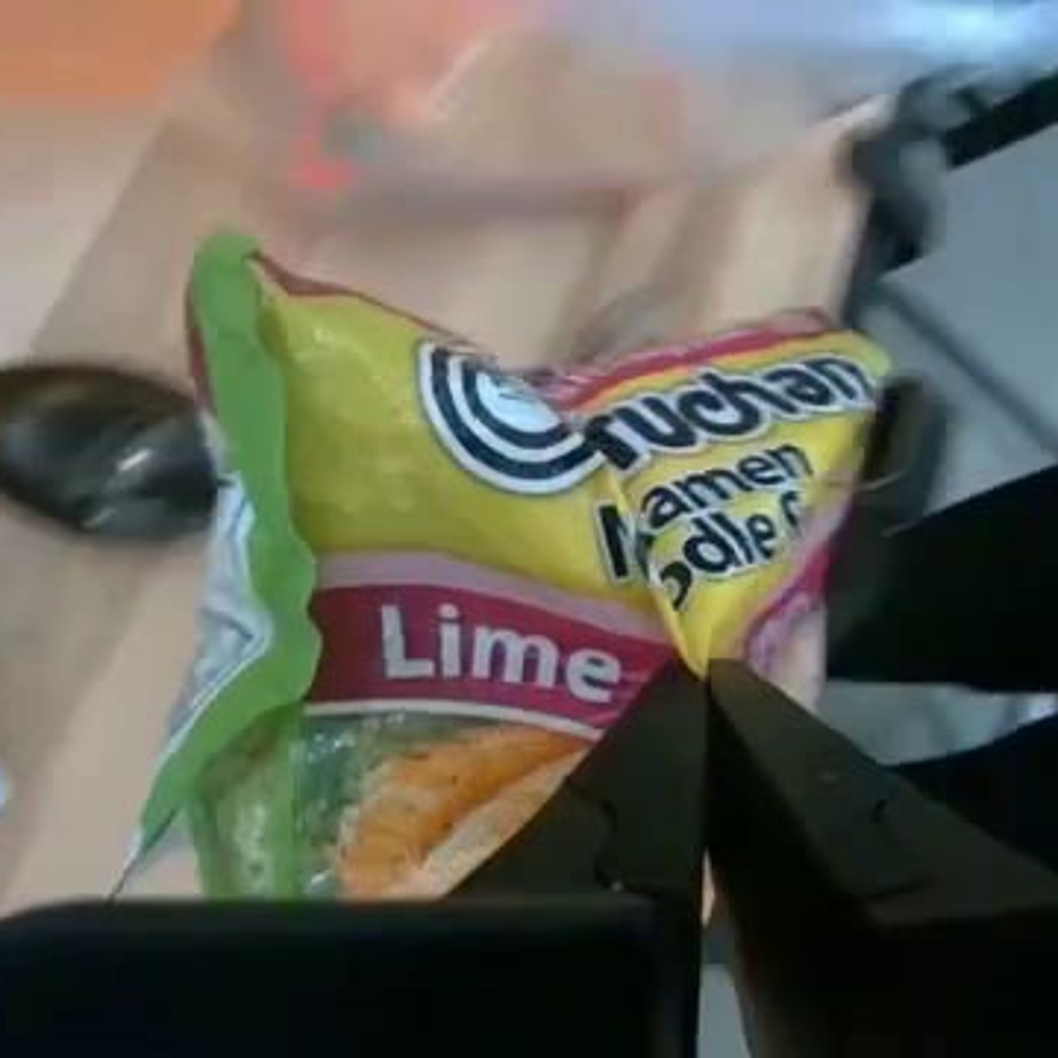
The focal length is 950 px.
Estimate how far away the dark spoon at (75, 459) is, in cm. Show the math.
Actual size ≈ 4.1 cm
Opposite edges: (57, 523), (102, 365)
Size in pixels = √((102 - 57)² + (523 - 365)²) = 164 px
Distance = focal length × actual size / size in pixels = 950 × 4.1 / 164 = 23.7 cm
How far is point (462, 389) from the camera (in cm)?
10.6
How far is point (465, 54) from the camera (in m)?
0.244
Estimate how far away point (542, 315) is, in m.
0.308
